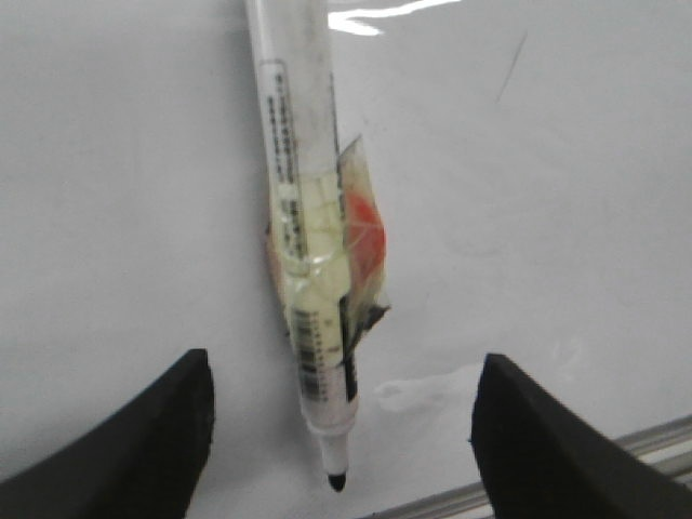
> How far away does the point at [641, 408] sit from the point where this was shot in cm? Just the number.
18
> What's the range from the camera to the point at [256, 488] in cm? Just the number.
16
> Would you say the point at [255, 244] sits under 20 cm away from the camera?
yes
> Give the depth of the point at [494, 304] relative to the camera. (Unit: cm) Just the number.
15
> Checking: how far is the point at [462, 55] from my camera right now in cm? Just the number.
13
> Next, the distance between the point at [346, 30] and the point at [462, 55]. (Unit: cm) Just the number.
3
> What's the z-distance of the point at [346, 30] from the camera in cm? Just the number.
12
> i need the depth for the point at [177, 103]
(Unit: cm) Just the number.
12
